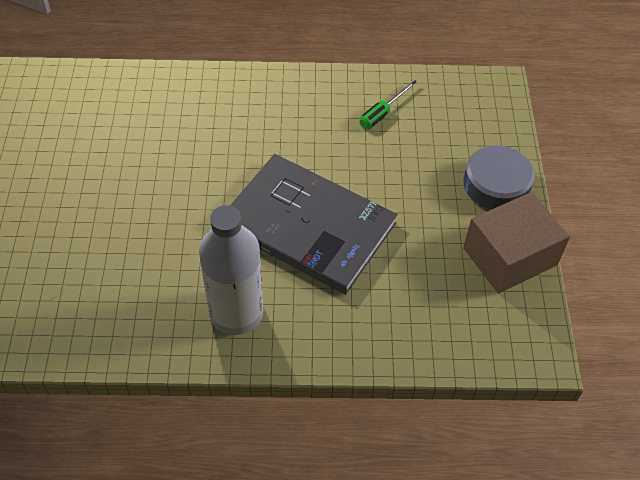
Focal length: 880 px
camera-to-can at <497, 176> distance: 108.9 centimetres
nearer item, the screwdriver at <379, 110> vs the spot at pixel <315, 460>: the screwdriver at <379, 110>
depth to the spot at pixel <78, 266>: 104.2 centimetres
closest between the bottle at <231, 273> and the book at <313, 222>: the bottle
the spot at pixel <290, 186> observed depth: 109.5 centimetres
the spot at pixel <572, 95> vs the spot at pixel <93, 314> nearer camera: the spot at pixel <93, 314>
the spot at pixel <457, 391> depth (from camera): 96.7 centimetres
